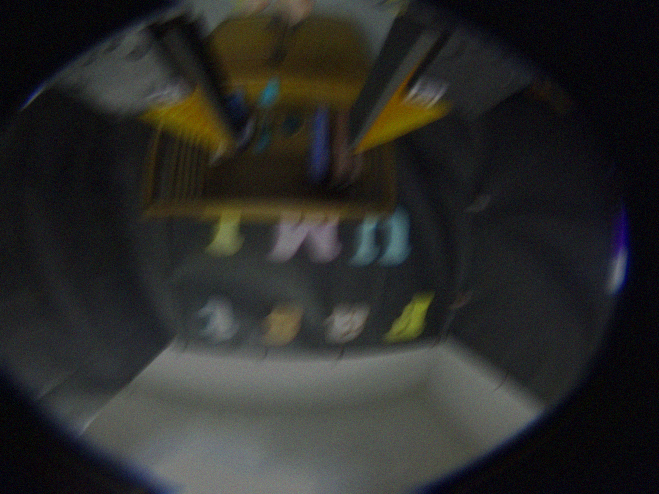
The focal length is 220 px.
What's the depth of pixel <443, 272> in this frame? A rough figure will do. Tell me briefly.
1290 mm, roughly.
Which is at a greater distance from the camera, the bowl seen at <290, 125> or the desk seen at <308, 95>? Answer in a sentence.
The bowl, it's more distant.
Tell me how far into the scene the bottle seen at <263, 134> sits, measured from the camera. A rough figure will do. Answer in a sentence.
It's about 612 mm away.
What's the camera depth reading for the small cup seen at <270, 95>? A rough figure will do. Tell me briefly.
434 mm from the camera.
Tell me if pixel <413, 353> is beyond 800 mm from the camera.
Yes.
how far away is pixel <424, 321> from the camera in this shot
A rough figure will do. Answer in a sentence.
The depth is 1391 mm.
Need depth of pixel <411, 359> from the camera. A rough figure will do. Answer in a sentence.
It's 1665 mm away.
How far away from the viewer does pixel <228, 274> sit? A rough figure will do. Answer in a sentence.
I'd estimate 1078 mm.
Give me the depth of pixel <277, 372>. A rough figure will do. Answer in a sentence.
It's 1405 mm away.
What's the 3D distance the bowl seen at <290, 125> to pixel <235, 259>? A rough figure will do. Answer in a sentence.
My estimate is 778 mm.
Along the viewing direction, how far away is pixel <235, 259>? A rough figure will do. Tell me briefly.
1063 mm.
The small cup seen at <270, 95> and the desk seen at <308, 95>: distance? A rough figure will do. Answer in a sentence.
My estimate is 112 mm.
